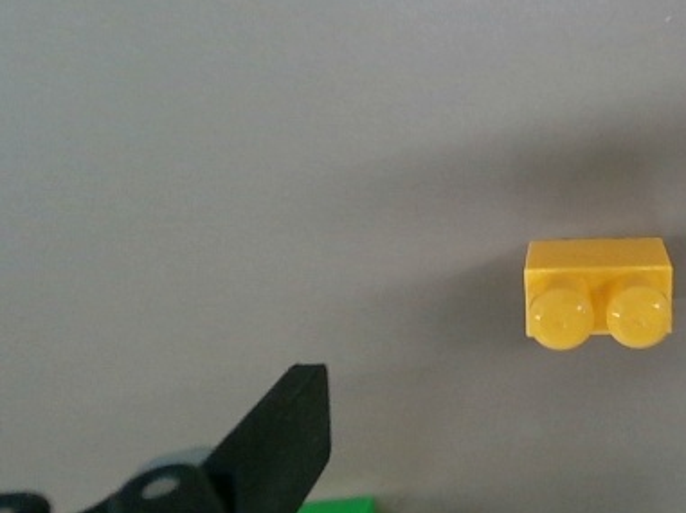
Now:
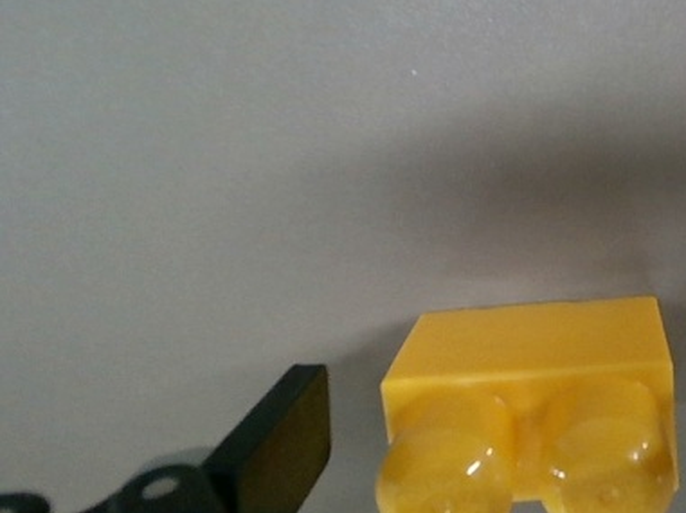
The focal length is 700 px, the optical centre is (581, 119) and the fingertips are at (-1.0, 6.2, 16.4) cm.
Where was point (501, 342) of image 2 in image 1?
[579, 256]
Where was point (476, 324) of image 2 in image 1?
[562, 246]
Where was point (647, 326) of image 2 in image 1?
[658, 252]
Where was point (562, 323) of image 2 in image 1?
[610, 248]
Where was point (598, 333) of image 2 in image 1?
[632, 254]
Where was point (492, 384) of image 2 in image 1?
[578, 273]
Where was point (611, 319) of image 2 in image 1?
[635, 247]
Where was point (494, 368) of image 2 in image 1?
[578, 265]
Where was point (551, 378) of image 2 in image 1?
[608, 272]
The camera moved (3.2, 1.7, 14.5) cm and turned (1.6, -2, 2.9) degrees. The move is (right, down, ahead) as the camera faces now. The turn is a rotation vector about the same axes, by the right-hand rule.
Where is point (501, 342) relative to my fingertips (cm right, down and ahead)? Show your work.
Match in image 1: (579, 256)
Lens distortion: small
With the camera's turn undone = (579, 256) rotated by (-1.6, 2, -2.9) degrees = (611, 276)
Shift in x = 611 − 501 = 110 px
Pixels from centre = 611 − 581 = 30 px
Depth = (focal length × move right − pixels from centre × move ahead) / shift = (700 × 3.2 − 30 × 14.5) / 110 = (2240 − 435) / 110 = 1805 / 110 = 16.4 cm
Right of the camera = (x − centre x) × depth / focal length = (501 − 581) × 16.4 / 700 = -1.9 cm
Down from the camera = (y − centre y) × depth / focal length = (342 − 119) × 16.4 / 700 = 5.2 cm
Offset = (right, down, depth) − fingertips = (-1.9, 5.2, 16.4) − (-1.0, 6.2, 16.4) = (-0.9, -1.0, 0.0) cm
Between the fingers? yes
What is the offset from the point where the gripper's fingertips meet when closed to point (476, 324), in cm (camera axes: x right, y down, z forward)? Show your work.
Match in image 1: (562, 246)
Lens distortion: small
With the camera's turn undone = (562, 246) rotated by (-1.6, 2, -2.9) degrees = (593, 266)
Shift in x = 593 − 476 = 117 px
Pixels from centre = 593 − 581 = 12 px
Depth = (focal length × move right − pixels from centre × move ahead) / shift = (700 × 3.2 − 12 × 14.5) / 117 = (2240 − 174) / 117 = 2066 / 117 = 17.7 cm
Right of the camera = (x − centre x) × depth / focal length = (476 − 581) × 17.7 / 700 = -2.7 cm
Down from the camera = (y − centre y) × depth / focal length = (324 − 119) × 17.7 / 700 = 5.2 cm
Offset = (right, down, depth) − fingertips = (-2.7, 5.2, 17.7) − (-1.0, 6.2, 16.4) = (-1.7, -1.0, 1.3) cm
Between the fingers? maybe
